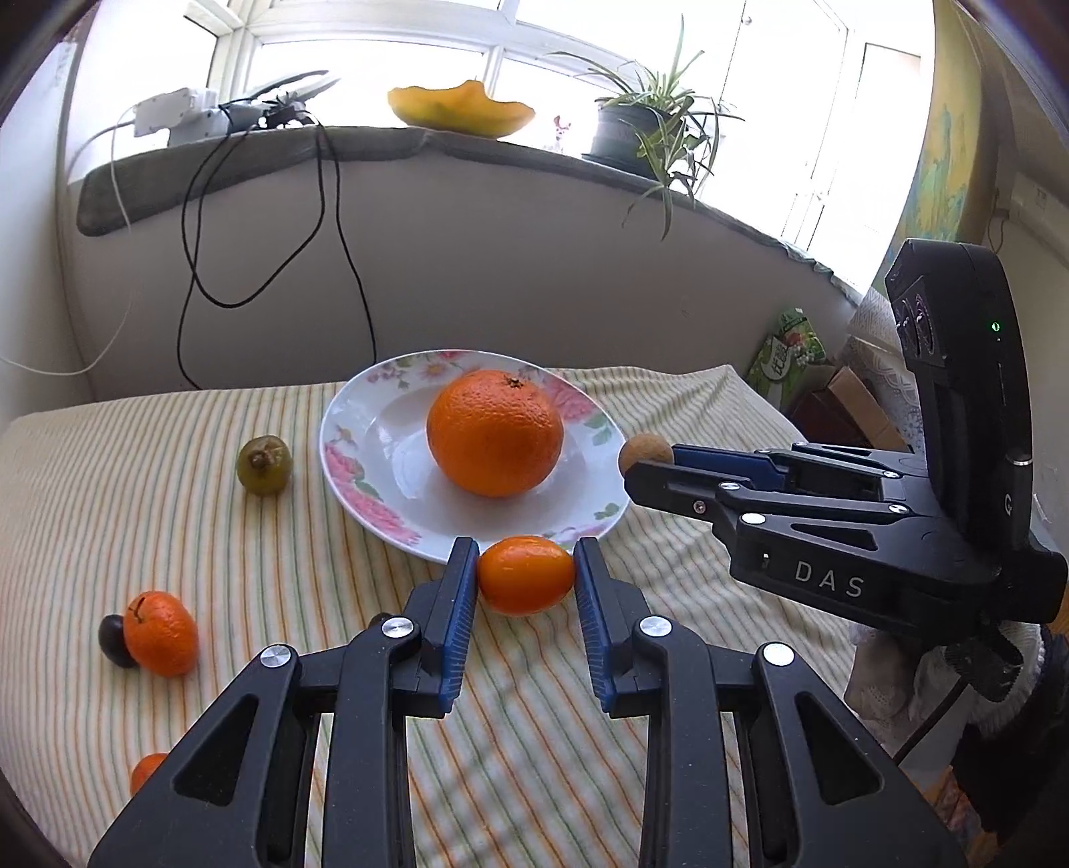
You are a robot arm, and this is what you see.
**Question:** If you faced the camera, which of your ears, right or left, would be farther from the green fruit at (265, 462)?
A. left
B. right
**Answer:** A

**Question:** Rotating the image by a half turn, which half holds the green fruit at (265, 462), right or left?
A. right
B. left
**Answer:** A

